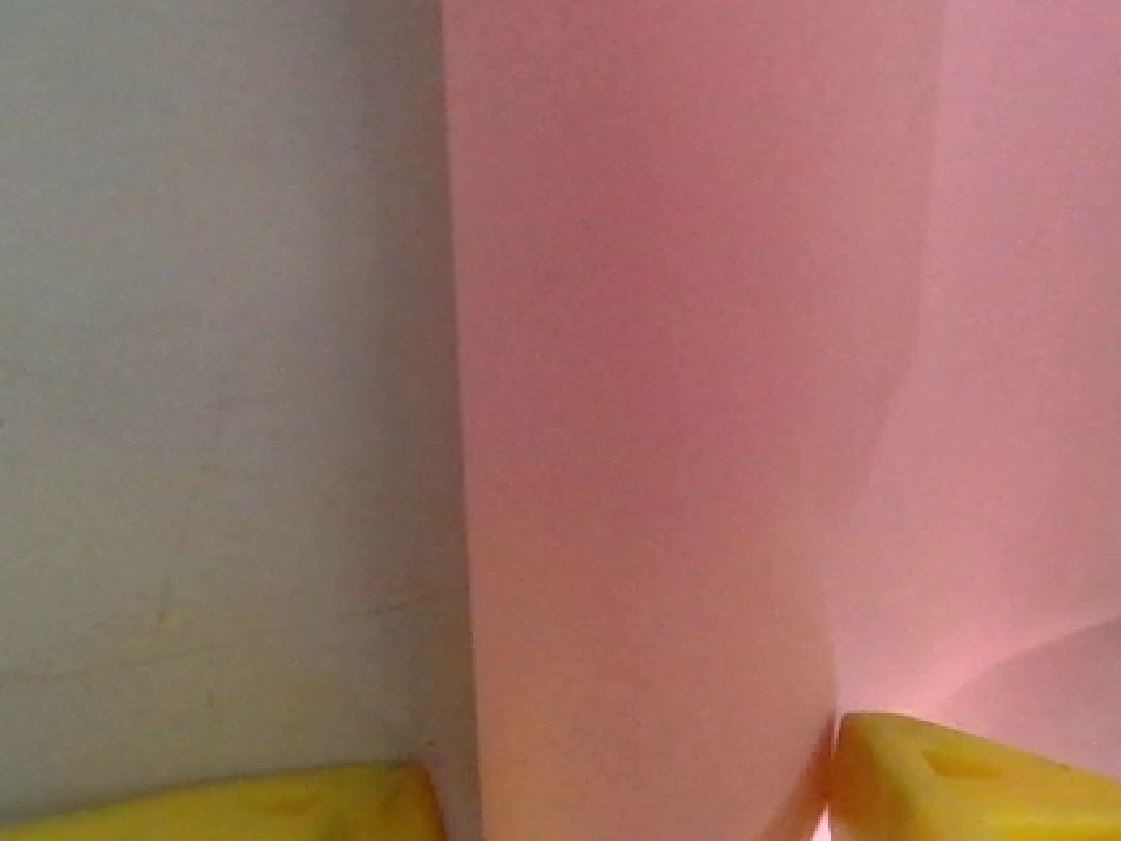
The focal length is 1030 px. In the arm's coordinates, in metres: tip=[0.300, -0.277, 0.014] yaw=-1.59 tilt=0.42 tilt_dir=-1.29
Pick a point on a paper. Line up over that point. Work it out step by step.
Paper: at (649, 413)
Where the gripper would land: (588, 767)
Error right in the picture ≈ 0.003 m
Error up in the picture ≈ 0.036 m
Picture right, in the arm's axes = (cos(yaw), sin(yaw)) = (cos(-1.59), sin(-1.59)) = (-0.019, -1.000)
Picture up, in the arm's axes = (-sin(yaw), cos(yaw)) = (1.000, -0.019)
Move = error right × picture right + error up × picture up = 0.003 × (-0.019, -1.000) + 0.036 × (1.000, -0.019) = (0.036, -0.004) m
Target = tip + move = (0.300, -0.277) + (0.036, -0.004) = (0.336, -0.281) m
Length of the move = √(0.036² + (-0.004)²) = 0.036 m
Already lined up (within 0.02 m)? 0.036 ≥ 0.02, so no
